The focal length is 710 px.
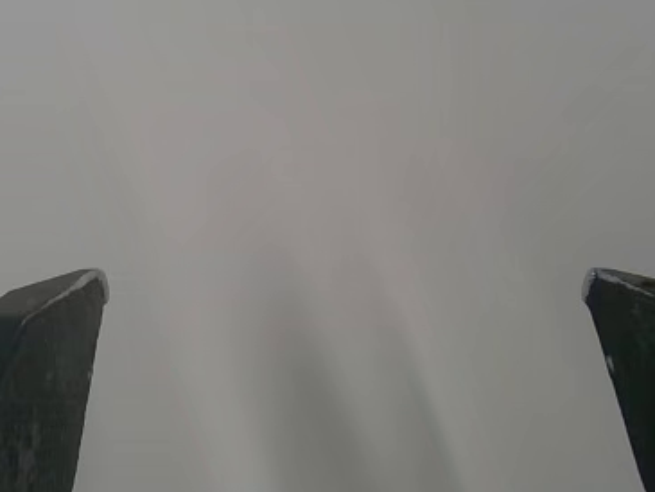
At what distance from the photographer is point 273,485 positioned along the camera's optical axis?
17.1 cm

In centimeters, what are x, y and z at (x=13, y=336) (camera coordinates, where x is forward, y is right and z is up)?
(6.9, -3.1, -0.9)

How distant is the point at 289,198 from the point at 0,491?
5.58 inches

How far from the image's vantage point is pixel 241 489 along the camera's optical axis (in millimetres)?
171

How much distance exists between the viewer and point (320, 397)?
0.587ft

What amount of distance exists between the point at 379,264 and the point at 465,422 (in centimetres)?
4.6

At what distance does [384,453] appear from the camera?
0.565 ft

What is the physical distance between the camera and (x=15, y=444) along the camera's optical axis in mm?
66

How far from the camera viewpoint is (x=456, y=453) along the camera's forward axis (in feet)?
0.552

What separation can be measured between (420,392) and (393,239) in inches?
1.62

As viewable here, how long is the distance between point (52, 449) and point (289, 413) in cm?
10.5

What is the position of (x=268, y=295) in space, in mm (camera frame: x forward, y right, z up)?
(189, -16, -13)

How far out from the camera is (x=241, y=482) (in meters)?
0.172

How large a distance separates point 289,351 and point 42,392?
112 mm

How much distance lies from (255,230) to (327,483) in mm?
69

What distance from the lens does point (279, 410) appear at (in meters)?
0.178

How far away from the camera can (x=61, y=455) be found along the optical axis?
0.080 m

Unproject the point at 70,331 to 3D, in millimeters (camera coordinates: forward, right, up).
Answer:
(84, -31, -10)
